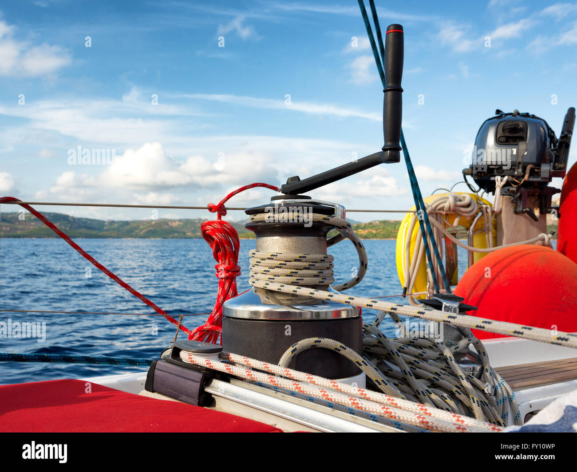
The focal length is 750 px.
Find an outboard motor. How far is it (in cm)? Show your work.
Location: (521, 159)
Endpoints: (495, 112), (557, 211)
Apparent size = √((557 - 495)² + (211 - 112)²) = 117 px
True size ≈ 41.0 cm
Distance = focal length × true size / apparent size = 750 × 41.0 / 117 = 262.8 cm
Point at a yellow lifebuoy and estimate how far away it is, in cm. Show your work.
Location: (413, 238)
Endpoints: (396, 266), (491, 205)
Apparent size = √((491 - 396)² + (266 - 205)²) = 113 px
True size ≈ 39.8 cm
Distance = focal length × true size / apparent size = 750 × 39.8 / 113 = 264.2 cm
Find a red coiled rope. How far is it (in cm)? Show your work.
Location: (225, 265)
Endpoints: (209, 342), (235, 190)
Apparent size = √((235 - 209)² + (342 - 190)²) = 154 px
True size ≈ 33.1 cm
Distance = focal length × true size / apparent size = 750 × 33.1 / 154 = 161.2 cm
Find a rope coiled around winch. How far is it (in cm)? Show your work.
Location: (306, 261)
Endpoints: (251, 265), (365, 253)
Apparent size = √((365 - 251)² + (265 - 253)²) = 115 px
True size ≈ 17.8 cm
Distance = focal length × true size / apparent size = 750 × 17.8 / 115 = 116.1 cm
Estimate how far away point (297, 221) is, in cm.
113.7
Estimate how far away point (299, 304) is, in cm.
113.2
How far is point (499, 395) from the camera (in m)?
1.221
